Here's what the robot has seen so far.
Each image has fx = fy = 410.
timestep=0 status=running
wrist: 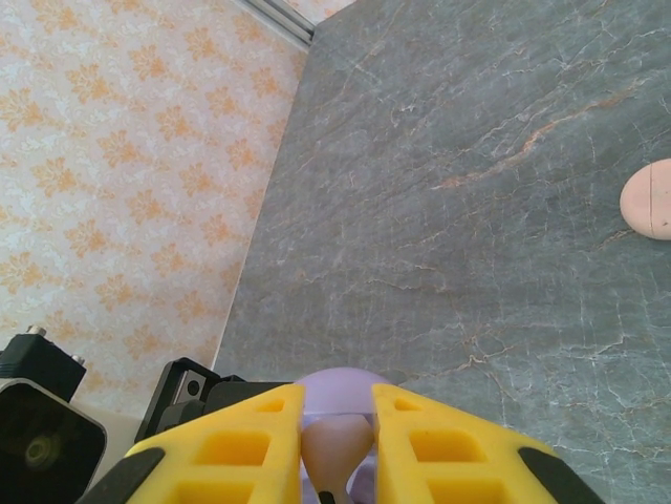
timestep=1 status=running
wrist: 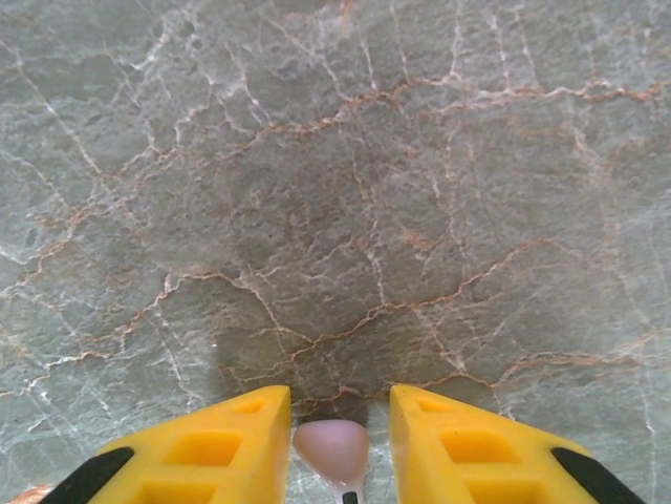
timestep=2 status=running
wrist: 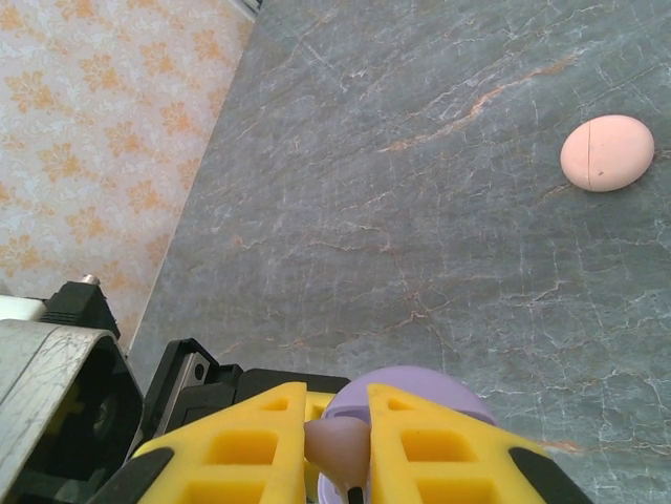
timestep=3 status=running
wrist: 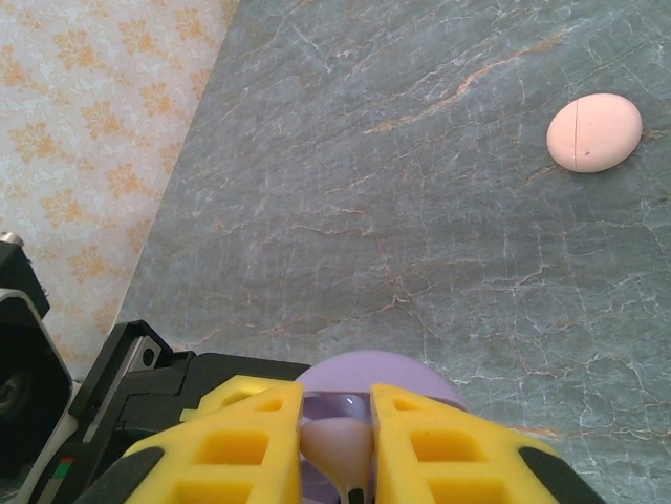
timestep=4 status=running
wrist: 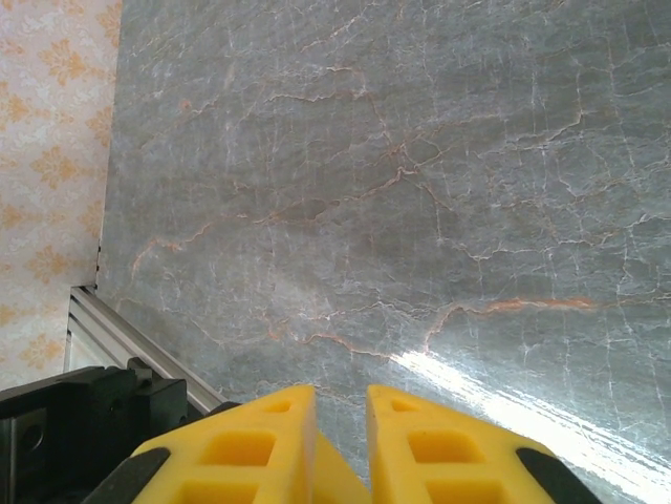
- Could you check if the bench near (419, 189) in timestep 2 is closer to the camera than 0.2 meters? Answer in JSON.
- {"result": false}
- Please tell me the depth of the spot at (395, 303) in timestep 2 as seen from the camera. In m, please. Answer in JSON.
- {"result_m": 0.336}
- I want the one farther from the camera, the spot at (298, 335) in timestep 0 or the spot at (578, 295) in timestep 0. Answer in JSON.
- {"result": "spot at (298, 335) in timestep 0"}
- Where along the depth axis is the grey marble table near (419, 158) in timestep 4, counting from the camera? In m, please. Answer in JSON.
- {"result_m": 0.263}
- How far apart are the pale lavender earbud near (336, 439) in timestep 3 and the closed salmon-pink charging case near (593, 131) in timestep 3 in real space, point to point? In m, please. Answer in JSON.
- {"result_m": 0.238}
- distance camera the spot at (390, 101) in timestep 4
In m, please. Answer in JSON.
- {"result_m": 0.275}
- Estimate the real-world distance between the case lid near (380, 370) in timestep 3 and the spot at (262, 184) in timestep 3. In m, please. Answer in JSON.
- {"result_m": 0.391}
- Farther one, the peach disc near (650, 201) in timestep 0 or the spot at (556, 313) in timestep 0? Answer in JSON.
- {"result": "spot at (556, 313) in timestep 0"}
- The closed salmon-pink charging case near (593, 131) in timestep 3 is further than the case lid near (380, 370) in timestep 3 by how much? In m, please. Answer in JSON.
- {"result_m": 0.140}
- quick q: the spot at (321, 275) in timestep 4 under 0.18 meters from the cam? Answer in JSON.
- {"result": false}
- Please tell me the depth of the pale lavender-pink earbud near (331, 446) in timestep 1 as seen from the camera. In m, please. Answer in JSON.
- {"result_m": 0.086}
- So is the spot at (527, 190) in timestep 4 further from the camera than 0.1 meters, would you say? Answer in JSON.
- {"result": true}
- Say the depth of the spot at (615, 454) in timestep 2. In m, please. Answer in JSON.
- {"result_m": 0.218}
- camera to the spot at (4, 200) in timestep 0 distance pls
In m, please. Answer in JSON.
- {"result_m": 0.546}
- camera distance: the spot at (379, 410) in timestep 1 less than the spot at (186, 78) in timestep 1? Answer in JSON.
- {"result": false}
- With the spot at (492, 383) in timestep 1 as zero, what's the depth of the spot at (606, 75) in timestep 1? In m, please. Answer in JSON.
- {"result_m": -0.020}
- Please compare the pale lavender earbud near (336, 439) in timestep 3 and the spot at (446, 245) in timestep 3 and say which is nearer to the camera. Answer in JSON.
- {"result": "pale lavender earbud near (336, 439) in timestep 3"}
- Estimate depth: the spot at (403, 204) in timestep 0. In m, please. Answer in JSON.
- {"result_m": 0.431}
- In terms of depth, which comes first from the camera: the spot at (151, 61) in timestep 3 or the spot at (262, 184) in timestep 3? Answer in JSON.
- {"result": "spot at (262, 184) in timestep 3"}
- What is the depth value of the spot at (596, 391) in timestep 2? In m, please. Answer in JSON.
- {"result_m": 0.232}
